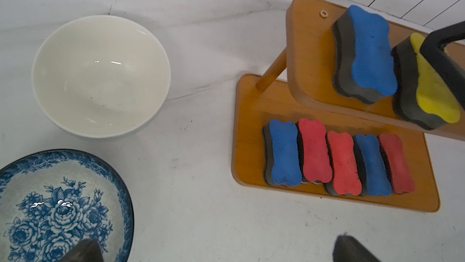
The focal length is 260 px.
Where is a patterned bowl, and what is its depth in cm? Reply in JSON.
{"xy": [56, 198], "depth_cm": 23.1}
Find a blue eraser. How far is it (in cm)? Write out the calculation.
Position in the image: (282, 173)
Opposite edges: (266, 153), (298, 152)
Size in the image = sqrt((298 - 266)^2 + (153 - 152)^2) = 32 px
Physical size ≈ 3.6 cm
Distance = focal length * physical size / size in the image = 260 * 3.6 / 32 = 29.2 cm
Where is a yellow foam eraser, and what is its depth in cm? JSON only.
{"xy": [435, 98], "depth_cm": 17.1}
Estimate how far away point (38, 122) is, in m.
0.262
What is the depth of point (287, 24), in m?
0.212
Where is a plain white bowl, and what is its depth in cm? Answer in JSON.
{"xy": [102, 73], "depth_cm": 28.8}
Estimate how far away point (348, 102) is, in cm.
19.2
